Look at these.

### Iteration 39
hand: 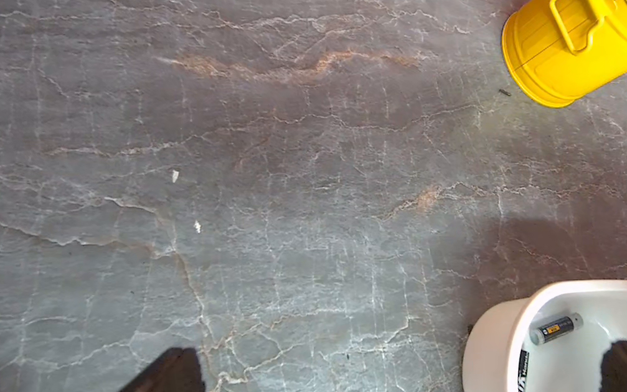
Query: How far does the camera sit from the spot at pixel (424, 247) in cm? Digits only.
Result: 27.6
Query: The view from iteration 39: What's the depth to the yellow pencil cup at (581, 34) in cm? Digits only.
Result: 24.7
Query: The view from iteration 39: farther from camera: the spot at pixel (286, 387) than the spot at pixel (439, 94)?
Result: no

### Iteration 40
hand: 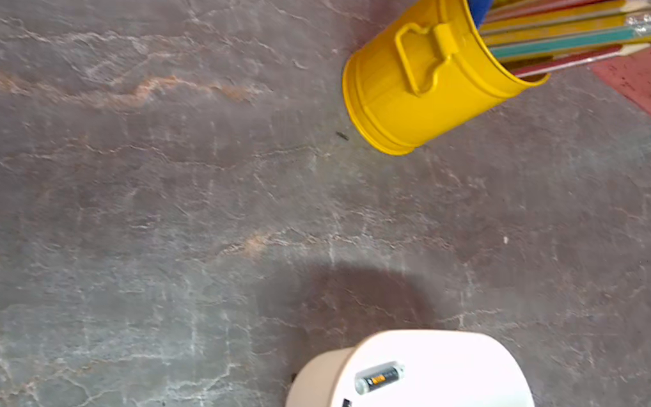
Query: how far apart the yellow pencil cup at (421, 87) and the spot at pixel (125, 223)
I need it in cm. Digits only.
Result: 20.5
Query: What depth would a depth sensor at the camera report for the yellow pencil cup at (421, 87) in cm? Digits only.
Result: 30.0
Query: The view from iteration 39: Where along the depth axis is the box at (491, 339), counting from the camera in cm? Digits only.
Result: 23.0
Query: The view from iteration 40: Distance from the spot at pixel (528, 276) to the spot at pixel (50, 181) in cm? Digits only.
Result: 41.9
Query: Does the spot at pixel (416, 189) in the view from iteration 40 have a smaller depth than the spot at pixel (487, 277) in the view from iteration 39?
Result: no
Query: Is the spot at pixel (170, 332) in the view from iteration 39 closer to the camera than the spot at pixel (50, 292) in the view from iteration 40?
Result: no
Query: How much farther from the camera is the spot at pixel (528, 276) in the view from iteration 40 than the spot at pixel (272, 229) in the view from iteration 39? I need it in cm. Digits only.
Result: 19.0
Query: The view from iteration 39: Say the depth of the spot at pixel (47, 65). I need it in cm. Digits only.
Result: 24.6
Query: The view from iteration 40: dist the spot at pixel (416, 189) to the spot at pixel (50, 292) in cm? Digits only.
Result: 28.6
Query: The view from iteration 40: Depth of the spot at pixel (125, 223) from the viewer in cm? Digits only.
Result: 22.7
